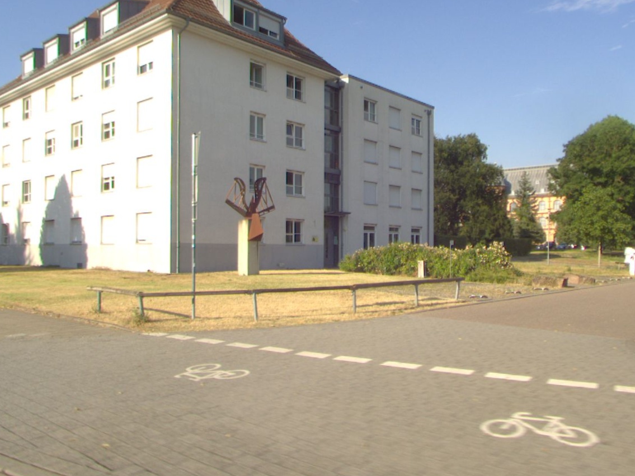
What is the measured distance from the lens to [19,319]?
1206cm

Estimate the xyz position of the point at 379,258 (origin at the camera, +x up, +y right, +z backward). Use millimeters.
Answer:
(-1035, 3341, -29087)

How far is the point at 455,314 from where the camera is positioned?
1319 centimetres

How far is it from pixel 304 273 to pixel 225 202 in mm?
5345

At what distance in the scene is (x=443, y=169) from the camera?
75053 millimetres

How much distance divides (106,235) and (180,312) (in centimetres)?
2004

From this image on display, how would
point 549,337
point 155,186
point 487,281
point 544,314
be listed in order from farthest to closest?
point 155,186
point 487,281
point 544,314
point 549,337

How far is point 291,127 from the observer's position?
1268 inches

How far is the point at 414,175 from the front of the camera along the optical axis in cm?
4116

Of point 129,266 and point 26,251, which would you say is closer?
point 129,266

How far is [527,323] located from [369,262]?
17879 mm

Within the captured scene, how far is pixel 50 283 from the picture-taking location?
65.6 feet

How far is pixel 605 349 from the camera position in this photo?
27.9ft

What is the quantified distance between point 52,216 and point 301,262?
1610 centimetres

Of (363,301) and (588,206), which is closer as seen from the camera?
(363,301)

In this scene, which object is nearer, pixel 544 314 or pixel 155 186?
pixel 544 314

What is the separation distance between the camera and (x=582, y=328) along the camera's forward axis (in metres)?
11.1

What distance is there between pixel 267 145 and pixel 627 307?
19.9 meters

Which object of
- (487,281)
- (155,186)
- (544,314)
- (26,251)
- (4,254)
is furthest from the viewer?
(4,254)

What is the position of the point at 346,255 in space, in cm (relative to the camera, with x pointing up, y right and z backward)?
(-108, 190, -3547)

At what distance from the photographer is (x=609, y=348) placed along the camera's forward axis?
342 inches

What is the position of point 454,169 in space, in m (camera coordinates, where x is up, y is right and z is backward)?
(9.09, 18.86, -74.62)

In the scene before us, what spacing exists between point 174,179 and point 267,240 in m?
6.41
